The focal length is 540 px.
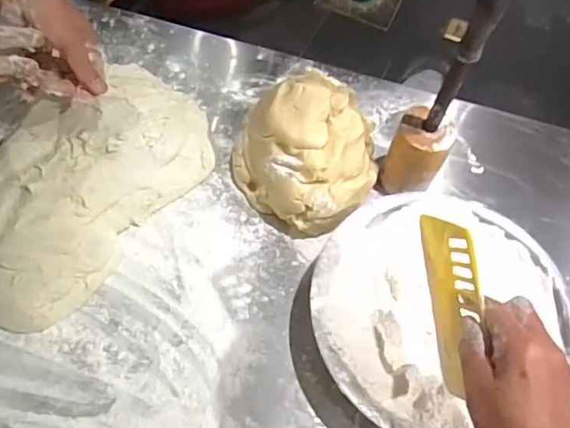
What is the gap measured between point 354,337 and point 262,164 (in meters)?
0.237

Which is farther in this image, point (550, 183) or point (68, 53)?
point (550, 183)

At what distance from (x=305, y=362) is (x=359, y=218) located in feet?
0.578

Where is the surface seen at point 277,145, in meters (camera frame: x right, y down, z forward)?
(-0.009, -0.081, 0.641)

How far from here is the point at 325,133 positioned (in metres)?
0.641

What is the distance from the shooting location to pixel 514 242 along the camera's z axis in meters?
0.636

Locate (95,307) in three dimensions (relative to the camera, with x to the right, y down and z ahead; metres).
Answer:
(-0.220, 0.109, 0.630)

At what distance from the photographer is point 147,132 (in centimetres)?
69.5

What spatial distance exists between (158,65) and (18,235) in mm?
344

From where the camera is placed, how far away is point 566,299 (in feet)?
1.951

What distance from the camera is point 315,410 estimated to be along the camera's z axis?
59.4 cm

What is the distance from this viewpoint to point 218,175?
0.733 m

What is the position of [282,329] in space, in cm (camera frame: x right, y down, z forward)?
(-0.3, 13.5, 63.5)

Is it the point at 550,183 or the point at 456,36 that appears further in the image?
the point at 456,36

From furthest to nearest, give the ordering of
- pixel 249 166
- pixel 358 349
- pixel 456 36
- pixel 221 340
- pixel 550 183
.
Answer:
1. pixel 456 36
2. pixel 550 183
3. pixel 249 166
4. pixel 221 340
5. pixel 358 349

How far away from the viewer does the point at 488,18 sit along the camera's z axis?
476mm

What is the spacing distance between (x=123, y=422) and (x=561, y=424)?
42.1cm

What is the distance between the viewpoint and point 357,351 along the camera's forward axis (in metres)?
0.558

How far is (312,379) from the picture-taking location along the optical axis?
0.608 metres

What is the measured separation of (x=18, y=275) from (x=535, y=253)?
0.586m

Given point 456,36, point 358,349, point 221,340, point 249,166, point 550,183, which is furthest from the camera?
point 456,36

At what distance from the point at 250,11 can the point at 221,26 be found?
120 mm

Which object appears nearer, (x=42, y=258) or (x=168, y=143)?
(x=42, y=258)
